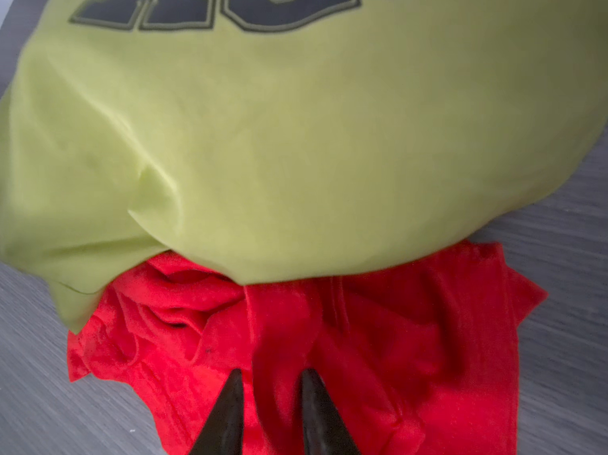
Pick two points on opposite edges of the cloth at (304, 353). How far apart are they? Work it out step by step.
Physical size ≈ 28.8 cm
Edge pixels: (67, 353), (517, 353)
Size in pixels = 517 - 67 = 450 px
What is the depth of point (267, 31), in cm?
7.2
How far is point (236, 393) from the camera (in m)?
0.081
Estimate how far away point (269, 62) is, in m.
0.071
